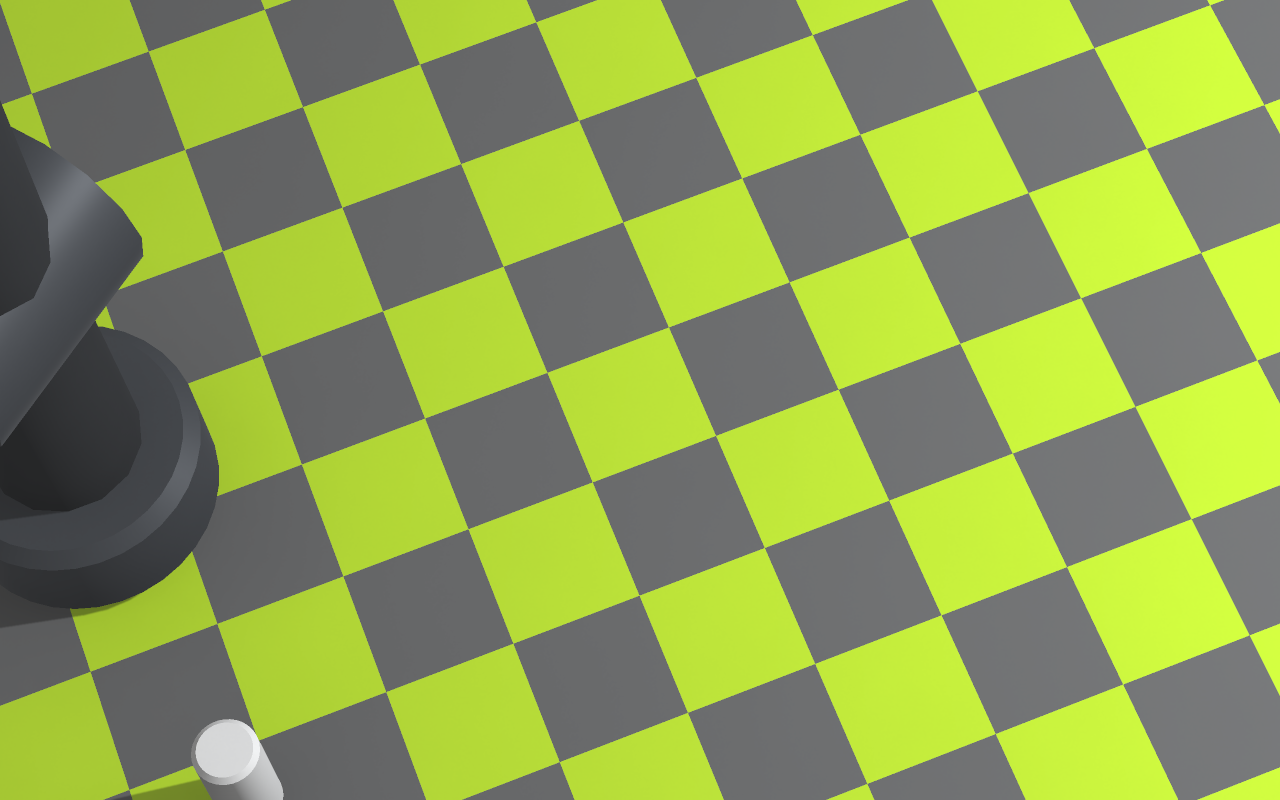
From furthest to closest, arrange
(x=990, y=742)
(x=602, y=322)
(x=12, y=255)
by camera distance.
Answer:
(x=602, y=322)
(x=990, y=742)
(x=12, y=255)

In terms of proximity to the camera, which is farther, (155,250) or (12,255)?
(155,250)

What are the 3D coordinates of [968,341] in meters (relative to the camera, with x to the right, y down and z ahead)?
(0.092, -0.016, 0.966)

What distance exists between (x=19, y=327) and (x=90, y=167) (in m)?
0.190

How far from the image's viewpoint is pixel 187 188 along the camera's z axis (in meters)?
1.007

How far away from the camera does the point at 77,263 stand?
83.9 centimetres

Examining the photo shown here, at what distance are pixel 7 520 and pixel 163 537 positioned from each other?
42 mm

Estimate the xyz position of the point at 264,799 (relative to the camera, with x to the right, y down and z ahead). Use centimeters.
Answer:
(-9.9, 10.5, 90.5)

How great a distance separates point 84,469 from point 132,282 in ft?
0.330

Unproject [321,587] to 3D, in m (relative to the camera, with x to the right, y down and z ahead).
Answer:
(-0.088, 0.052, 0.949)

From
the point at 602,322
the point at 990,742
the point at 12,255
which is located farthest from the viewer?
the point at 602,322

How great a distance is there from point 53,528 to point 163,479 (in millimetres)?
32

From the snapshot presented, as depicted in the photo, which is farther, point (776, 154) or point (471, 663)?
point (776, 154)

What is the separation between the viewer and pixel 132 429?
3.029ft

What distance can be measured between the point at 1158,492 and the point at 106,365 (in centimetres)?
28.6

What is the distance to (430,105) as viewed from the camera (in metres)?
1.013

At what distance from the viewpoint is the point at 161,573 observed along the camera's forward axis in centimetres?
94.6

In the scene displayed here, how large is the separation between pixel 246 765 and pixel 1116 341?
0.270 meters

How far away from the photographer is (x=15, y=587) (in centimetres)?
94.4

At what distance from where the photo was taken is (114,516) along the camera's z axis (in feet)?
3.032

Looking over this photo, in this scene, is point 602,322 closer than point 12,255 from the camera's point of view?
No

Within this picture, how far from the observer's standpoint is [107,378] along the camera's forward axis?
0.895m

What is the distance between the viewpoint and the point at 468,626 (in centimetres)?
94.0
